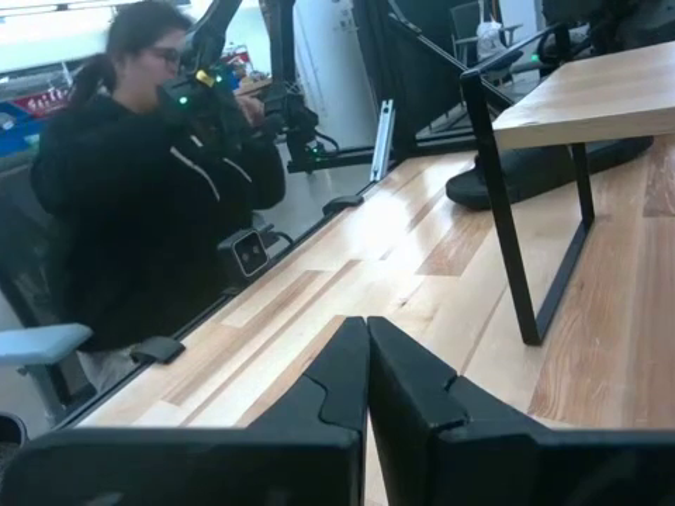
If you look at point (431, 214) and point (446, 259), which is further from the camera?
point (431, 214)

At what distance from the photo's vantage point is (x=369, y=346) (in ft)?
0.288

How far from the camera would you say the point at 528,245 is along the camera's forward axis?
0.433 m

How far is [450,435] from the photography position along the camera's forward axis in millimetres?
57

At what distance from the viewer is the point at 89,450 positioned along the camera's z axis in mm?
35

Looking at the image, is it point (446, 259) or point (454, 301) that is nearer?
point (454, 301)

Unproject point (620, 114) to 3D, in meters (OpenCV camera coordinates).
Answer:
(0.127, -0.062, 0.209)

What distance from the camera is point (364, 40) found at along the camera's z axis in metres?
0.767

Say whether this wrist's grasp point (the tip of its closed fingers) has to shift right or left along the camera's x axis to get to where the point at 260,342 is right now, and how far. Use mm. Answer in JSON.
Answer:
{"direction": "left", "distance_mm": 74}

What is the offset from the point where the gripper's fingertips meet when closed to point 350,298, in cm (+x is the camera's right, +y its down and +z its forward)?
(0.5, 2.4, 31.8)

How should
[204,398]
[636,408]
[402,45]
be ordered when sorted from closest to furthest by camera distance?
[636,408] < [204,398] < [402,45]

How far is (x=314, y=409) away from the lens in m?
0.062

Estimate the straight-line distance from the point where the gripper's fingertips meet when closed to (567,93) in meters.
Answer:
0.246

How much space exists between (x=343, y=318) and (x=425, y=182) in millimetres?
356

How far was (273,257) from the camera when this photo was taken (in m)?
0.554

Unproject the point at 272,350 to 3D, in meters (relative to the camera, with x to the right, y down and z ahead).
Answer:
(-0.055, 0.082, 0.381)

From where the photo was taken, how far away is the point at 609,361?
0.274m

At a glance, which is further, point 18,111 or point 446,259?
point 18,111

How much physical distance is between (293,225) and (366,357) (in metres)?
0.593

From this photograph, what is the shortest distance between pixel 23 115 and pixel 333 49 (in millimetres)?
2306

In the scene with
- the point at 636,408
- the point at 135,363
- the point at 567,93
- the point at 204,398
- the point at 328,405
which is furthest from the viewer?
the point at 135,363

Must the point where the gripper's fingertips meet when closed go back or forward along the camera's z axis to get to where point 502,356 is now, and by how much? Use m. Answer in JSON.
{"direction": "forward", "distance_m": 0.194}

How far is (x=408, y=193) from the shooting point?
2.167 ft

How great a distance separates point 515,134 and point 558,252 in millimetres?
203

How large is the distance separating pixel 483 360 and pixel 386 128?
56.0cm

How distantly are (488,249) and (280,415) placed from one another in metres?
0.413

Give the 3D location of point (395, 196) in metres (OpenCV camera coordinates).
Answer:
(0.084, -0.083, 0.669)
